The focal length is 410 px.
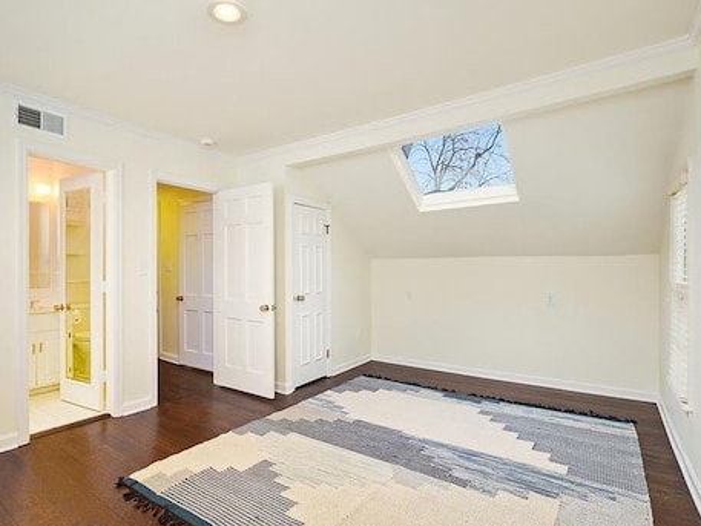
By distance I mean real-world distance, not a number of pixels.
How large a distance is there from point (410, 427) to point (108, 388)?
255 cm

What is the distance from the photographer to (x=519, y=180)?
3.84 m

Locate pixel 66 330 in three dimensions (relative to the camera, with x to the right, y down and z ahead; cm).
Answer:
(-273, 65, 353)

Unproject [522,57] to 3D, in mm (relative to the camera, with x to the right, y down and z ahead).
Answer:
(1006, -1236, 2666)

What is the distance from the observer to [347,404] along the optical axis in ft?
12.2

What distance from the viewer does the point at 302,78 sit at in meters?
2.72

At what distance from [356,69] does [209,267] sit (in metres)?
3.23

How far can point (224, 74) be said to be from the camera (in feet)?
8.46

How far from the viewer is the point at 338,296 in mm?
4905

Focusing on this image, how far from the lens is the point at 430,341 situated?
5.21 m

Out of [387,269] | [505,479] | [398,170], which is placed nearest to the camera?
[505,479]

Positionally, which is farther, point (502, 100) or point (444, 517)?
point (502, 100)

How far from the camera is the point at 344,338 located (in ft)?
16.5

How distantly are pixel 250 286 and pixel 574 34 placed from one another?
3090 mm

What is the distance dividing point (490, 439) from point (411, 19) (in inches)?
109

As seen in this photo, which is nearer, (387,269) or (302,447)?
(302,447)

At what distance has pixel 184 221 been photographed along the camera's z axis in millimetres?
5259

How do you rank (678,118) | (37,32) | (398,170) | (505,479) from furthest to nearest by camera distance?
(398,170) > (678,118) > (505,479) > (37,32)

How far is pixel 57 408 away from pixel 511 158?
14.9ft

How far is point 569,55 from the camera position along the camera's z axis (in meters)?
2.69

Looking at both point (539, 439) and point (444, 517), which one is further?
point (539, 439)

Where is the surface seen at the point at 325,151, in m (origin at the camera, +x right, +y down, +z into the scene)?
(-0.26, -1.06, 3.90)

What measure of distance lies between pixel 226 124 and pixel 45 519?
118 inches
